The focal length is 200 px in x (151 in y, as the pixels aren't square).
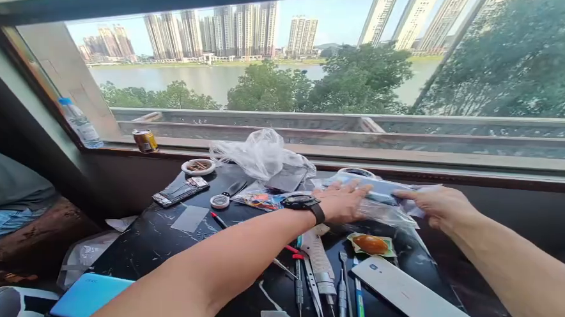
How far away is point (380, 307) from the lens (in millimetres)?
290

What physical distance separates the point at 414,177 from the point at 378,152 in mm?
191

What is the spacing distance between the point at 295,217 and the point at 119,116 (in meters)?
1.284

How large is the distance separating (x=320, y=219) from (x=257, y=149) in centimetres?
33.0

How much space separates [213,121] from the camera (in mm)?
1113

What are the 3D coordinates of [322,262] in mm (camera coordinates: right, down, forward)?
(66, 223, 317)

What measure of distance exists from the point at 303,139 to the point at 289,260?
59.8cm

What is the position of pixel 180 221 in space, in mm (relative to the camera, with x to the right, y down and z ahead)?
(-214, 176, 368)

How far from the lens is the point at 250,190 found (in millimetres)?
495

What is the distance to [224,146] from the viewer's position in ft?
1.909

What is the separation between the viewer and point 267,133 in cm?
55.5

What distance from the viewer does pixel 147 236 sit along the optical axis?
0.318 m

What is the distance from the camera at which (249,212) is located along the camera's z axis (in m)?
0.450

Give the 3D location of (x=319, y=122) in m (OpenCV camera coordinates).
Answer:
(0.169, -0.230, 1.144)

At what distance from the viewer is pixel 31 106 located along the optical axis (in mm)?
475

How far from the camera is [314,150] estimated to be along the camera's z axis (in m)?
0.798
